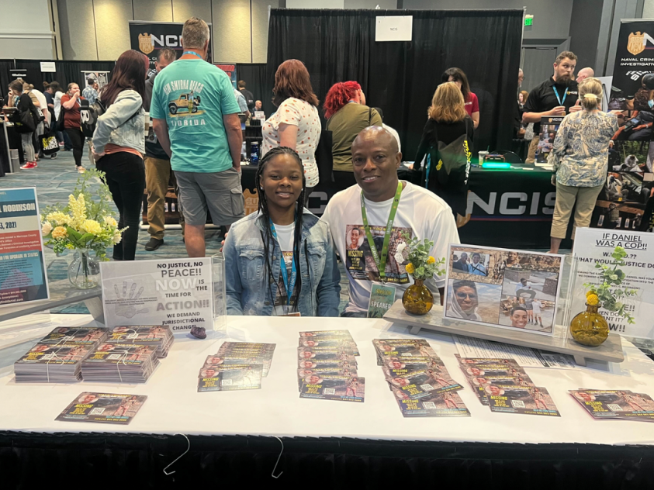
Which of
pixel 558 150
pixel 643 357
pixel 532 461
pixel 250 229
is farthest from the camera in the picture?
pixel 558 150

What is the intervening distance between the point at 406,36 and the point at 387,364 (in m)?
5.32

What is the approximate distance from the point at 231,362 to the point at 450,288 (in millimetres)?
663

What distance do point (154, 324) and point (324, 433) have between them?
2.23ft

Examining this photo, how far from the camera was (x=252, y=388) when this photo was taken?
1.20 metres

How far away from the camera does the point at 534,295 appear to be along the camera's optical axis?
1409mm

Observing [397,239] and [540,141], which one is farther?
[540,141]

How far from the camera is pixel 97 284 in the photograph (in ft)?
5.10

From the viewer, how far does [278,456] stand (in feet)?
3.42

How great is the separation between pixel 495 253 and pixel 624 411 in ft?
1.61

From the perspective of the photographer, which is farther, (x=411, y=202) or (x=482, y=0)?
(x=482, y=0)

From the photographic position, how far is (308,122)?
349 centimetres

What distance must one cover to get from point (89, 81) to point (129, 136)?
361 inches

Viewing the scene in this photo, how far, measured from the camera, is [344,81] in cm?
600

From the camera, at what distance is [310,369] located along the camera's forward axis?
128cm

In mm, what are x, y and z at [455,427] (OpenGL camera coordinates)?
(269, -382, -1065)

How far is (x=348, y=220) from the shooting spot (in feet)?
6.31

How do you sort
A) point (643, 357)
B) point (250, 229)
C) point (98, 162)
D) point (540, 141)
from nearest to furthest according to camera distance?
point (643, 357), point (250, 229), point (98, 162), point (540, 141)

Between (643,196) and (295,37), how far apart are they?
3.89 m

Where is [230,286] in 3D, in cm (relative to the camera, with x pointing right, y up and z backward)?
(-34, -15, -179)

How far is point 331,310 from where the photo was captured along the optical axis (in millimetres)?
1872

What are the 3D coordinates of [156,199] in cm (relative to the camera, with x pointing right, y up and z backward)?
(-150, 40, -436)
